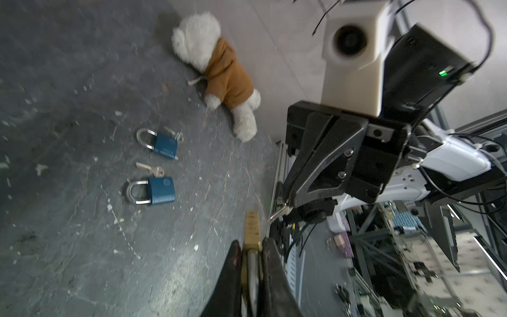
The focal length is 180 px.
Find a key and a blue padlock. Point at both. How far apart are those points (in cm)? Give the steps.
Key: at (157, 171), depth ≈ 27.8 cm
Blue padlock: at (161, 194), depth ≈ 25.5 cm
Offset in the image plane ≈ 3.4 cm
Depth offset = 27.8 - 25.5 = 2.3 cm
Total distance = √(offset in the image plane² + depth offset²) = √(3.4² + 2.3²) = 4.1 cm
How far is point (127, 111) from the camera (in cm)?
28.2
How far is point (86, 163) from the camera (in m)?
0.21
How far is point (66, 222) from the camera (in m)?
0.18
